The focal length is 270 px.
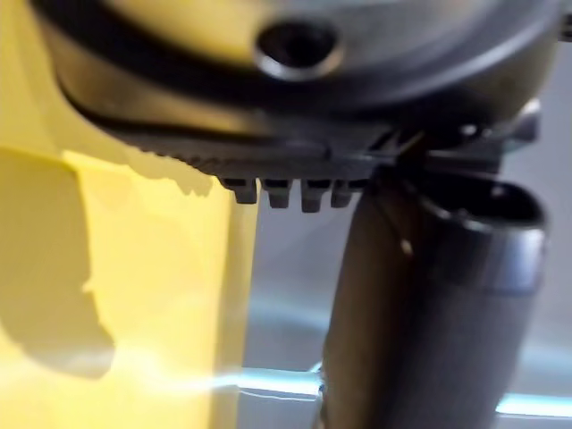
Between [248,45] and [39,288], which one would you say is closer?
[248,45]

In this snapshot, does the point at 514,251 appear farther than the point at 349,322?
No

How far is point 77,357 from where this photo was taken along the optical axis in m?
0.11

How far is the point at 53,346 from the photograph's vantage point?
10.1 cm

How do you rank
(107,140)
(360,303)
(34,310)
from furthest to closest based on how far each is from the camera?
(107,140) → (34,310) → (360,303)

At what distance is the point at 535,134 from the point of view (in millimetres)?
49

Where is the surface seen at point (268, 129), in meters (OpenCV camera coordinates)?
(-0.005, -0.017, 0.045)

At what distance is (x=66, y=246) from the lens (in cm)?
10.2

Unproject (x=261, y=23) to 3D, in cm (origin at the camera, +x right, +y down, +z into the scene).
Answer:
(-0.5, -2.8, 3.5)

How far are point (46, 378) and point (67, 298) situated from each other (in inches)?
1.14

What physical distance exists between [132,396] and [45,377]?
0.07 metres

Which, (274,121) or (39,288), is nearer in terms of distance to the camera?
(274,121)

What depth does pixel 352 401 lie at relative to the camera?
65 mm

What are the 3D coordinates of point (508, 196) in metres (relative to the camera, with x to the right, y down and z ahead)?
(0.038, -0.007, 0.050)

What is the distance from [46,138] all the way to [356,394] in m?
0.12

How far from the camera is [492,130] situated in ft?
0.16

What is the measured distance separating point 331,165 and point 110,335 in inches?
5.32

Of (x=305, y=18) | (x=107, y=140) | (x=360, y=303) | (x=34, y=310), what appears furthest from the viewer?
(x=107, y=140)

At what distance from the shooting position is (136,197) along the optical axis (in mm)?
139

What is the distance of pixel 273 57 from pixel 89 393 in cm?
15.6

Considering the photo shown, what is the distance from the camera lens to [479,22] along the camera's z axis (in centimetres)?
3.5

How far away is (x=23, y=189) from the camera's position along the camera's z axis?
3.33 inches

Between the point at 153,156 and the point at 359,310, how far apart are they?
0.14 m
